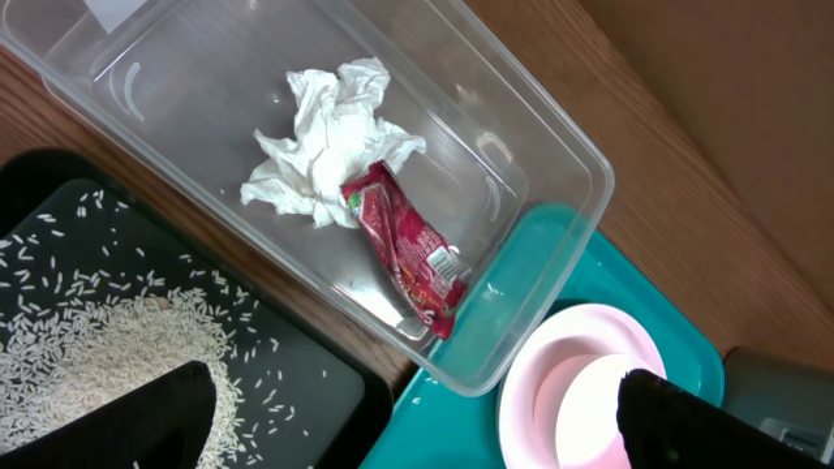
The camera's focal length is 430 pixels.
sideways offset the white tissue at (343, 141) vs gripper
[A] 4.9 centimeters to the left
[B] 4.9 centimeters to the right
A
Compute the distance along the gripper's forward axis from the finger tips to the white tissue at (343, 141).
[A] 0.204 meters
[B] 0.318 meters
A
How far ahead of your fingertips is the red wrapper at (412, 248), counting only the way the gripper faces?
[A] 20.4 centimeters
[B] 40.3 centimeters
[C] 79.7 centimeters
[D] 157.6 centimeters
A
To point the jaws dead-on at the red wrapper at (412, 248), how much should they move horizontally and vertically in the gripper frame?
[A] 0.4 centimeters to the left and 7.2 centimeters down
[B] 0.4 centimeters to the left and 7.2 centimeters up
A
